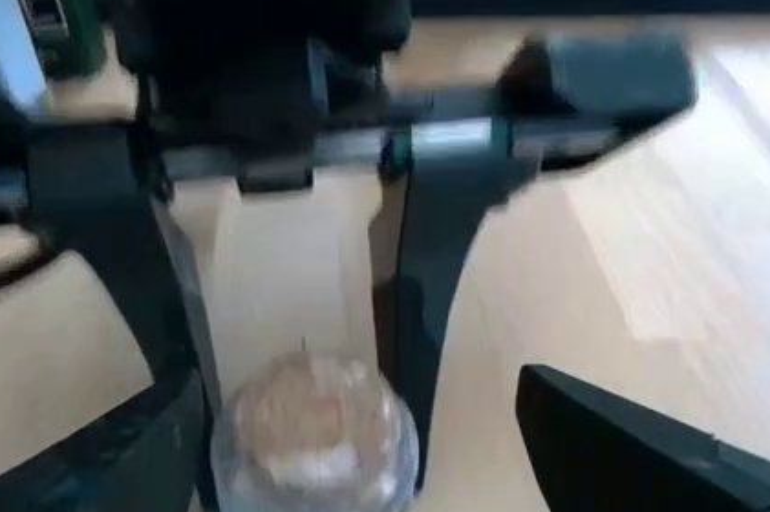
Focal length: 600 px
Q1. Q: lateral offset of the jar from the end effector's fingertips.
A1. 8 mm left

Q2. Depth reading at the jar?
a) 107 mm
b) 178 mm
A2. a

